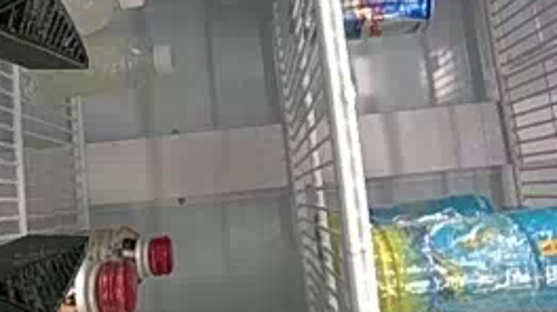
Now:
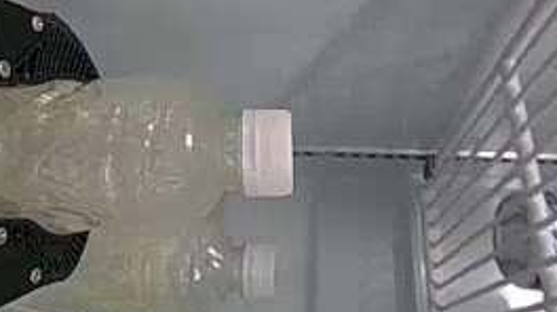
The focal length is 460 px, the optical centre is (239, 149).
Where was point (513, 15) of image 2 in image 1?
out of view
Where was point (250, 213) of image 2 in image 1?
[164, 36]
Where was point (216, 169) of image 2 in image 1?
[121, 3]
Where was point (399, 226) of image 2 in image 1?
[263, 29]
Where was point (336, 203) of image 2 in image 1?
[221, 20]
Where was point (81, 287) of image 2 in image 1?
[69, 82]
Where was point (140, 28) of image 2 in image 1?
out of view
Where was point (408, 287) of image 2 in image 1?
[270, 66]
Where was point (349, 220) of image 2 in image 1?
[230, 30]
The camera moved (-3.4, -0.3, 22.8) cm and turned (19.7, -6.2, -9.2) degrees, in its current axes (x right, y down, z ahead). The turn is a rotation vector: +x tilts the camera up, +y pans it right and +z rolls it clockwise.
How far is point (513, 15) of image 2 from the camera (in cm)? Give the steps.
In image 1: out of view, so can't triangulate
Depth ~ 24.7 cm
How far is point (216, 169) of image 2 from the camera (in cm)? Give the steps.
In image 1: (121, 3)
Lens distortion: small
Corrected for the turn = (121, 3) rotated by (-19.7, 6.2, 9.2) degrees = (188, 155)
Disparity in x = 188 - 216 = -28 px
Pixels from centre = 188 - 239 = -51 px
Depth = (focal length * move right - pixels from centre * move ahead) / disparity = (460 * (-3.4) - (-51) * 22.8) / (-28) = (-1564 - (-1162.8)) / (-28) = -401.2 / (-28) = 14.3 cm
